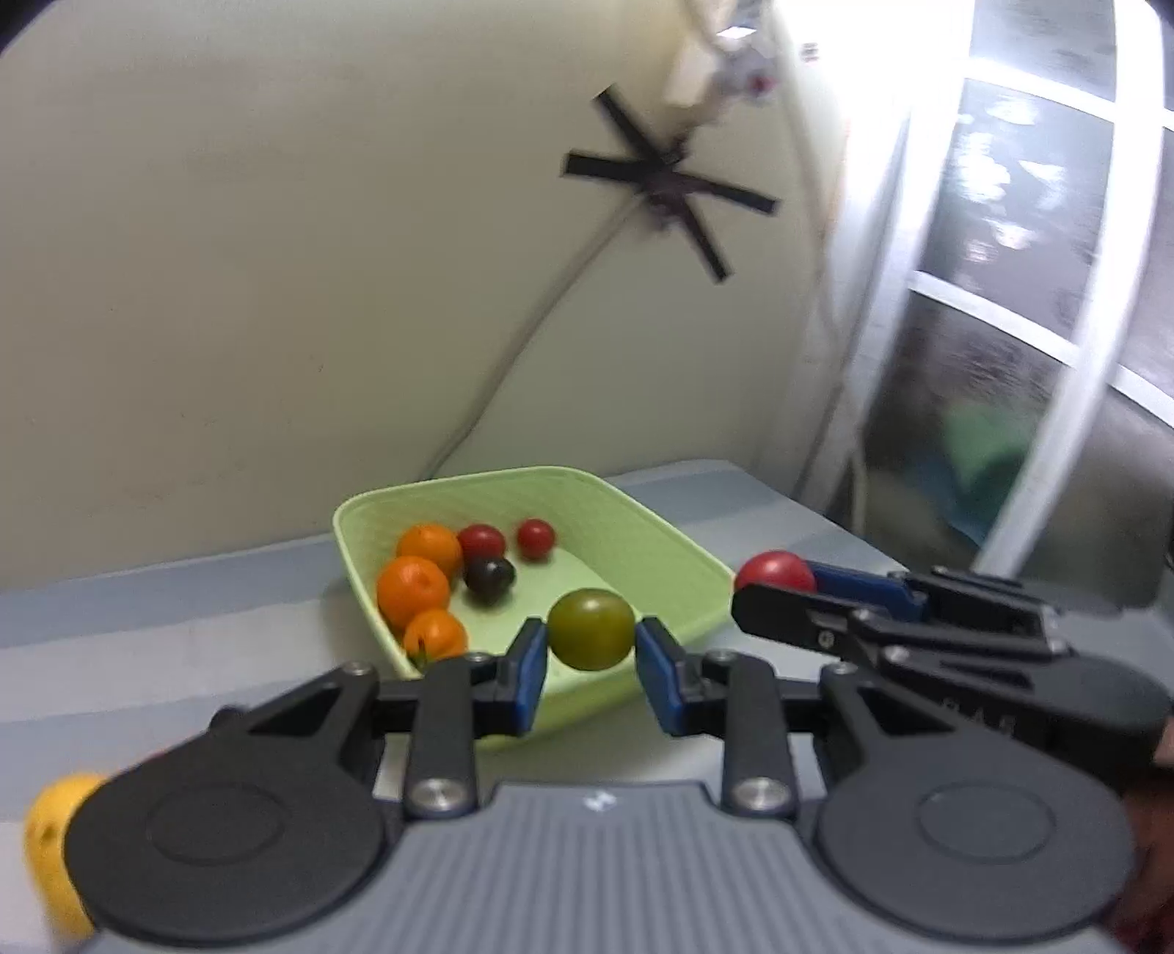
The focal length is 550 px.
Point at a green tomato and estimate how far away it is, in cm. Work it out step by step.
Pixel: (591, 630)
Edge pixels: (548, 630), (633, 630)
Span in pixels = 633 - 548 = 85 px
Actual span ~ 2.3 cm
Distance from the camera = focal length * actual span / span in pixels = 550 * 2.3 / 85 = 14.9 cm
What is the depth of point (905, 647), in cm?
12.3
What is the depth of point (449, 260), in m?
0.298
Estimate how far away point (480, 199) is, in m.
0.288
